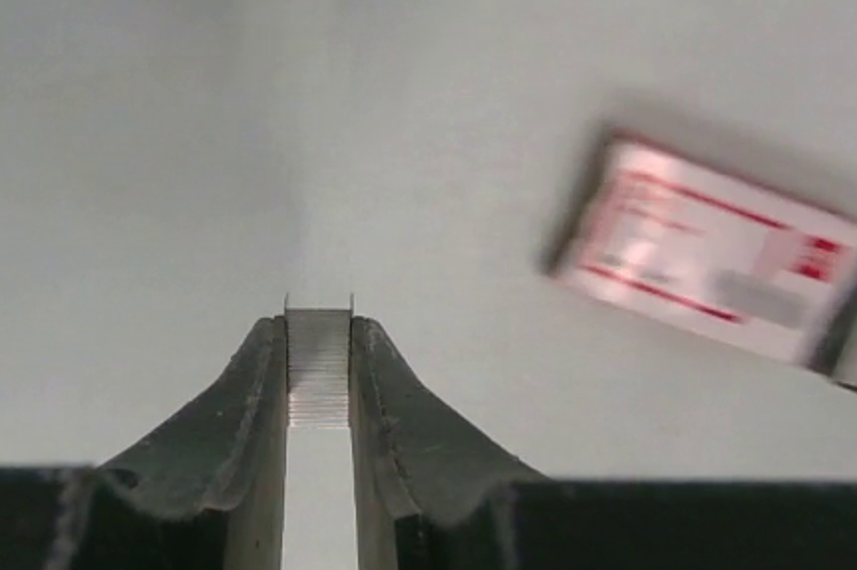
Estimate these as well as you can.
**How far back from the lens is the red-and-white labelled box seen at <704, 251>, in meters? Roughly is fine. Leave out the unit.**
0.19

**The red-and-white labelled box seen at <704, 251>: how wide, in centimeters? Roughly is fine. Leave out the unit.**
4

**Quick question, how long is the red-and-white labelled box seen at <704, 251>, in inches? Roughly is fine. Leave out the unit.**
3

